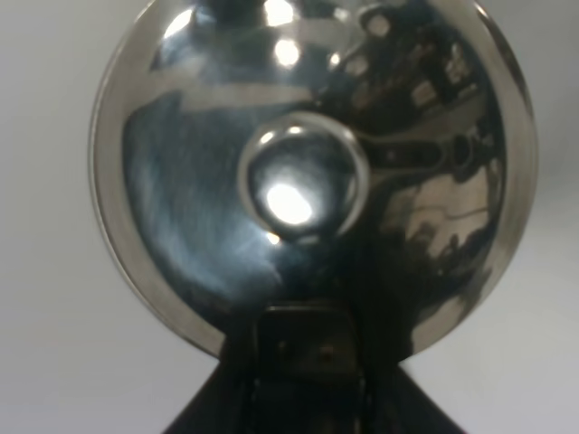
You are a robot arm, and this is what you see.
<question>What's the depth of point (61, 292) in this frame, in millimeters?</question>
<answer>Estimated at 287 mm.</answer>
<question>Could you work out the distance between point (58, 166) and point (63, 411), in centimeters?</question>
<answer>About 12.7 cm, straight-line.</answer>
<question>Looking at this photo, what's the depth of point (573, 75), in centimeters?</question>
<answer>I'd estimate 18.2 cm.</answer>
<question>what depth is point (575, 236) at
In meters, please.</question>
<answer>0.213 m, roughly.</answer>
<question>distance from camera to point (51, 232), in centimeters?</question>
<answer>28.5 cm from the camera.</answer>
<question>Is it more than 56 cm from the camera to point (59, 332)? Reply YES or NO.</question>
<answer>NO</answer>
